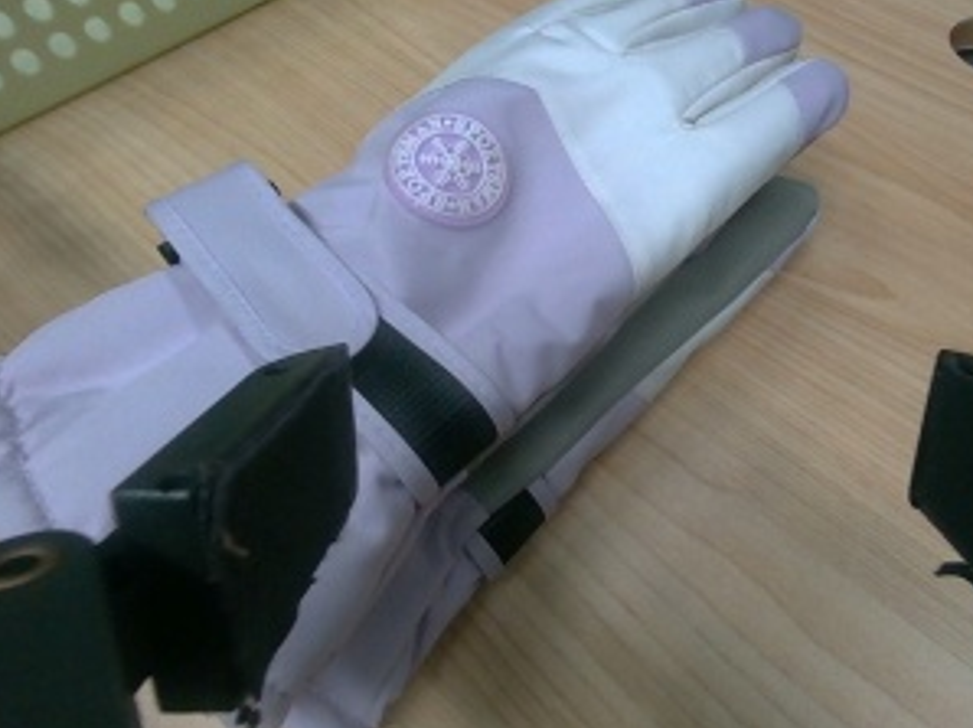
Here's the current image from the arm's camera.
Is the round snowflake emblem less broad than 0.05 m? (Y/N) Y
What 3D move in camera directions (left/right, up/down, forward/back) takes the round snowflake emblem seen at (445, 161) to the position of the glove seen at (537, 184)? (Unit: m) Use signs: + is right and down and forward. [+0.021, +0.003, +0.008]
